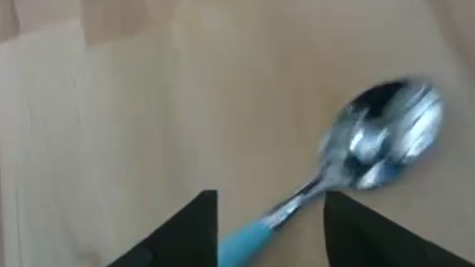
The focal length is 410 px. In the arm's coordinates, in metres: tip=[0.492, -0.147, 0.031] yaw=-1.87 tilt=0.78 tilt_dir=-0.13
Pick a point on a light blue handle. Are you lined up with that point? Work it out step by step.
Light blue handle: pixel (241, 245)
Where the gripper would land if it went straight down: (279, 225)
Offset right in the picture ~ -0.012 m
Offset up in the picture ~ -0.007 m
Picture right, in the arm's axes = (cos(yaw), sin(yaw)) = (cos(-1.87), sin(-1.87)) = (-0.295, -0.956)
Picture up, in the arm's axes = (-sin(yaw), cos(yaw)) = (0.956, -0.295)
Move = offset right * picture right + offset up * picture up = -0.012 * (-0.295, -0.956) + (-0.007) * (0.956, -0.295) = (-0.003, 0.014) m
Goal = tip + move = (0.492, -0.147) + (-0.003, 0.014) = (0.489, -0.133) m
Length of the move = sqrt((-0.003)**2 + 0.014**2) = 0.014 m
Lined up (within 0.02 m)? 0.014 < 0.02, so yes
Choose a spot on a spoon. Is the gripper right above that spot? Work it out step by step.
Spoon: pixel (386, 127)
Where the gripper would land if it went straight down: (279, 225)
Offset right in the picture ~ 0.036 m
Offset up in the picture ~ 0.028 m
Picture right, in the arm's axes = (cos(yaw), sin(yaw)) = (cos(-1.87), sin(-1.87)) = (-0.295, -0.956)
Picture up, in the arm's axes = (-sin(yaw), cos(yaw)) = (0.956, -0.295)
Move = offset right * picture right + offset up * picture up = 0.036 * (-0.295, -0.956) + 0.028 * (0.956, -0.295) = (0.016, -0.043) m
Goal = tip + move = (0.492, -0.147) + (0.016, -0.043) = (0.508, -0.190) m
Length of the move = sqrt(0.016**2 + (-0.043)**2) = 0.046 m
Lined up (within 0.02 m)? 0.046 >= 0.02, so no
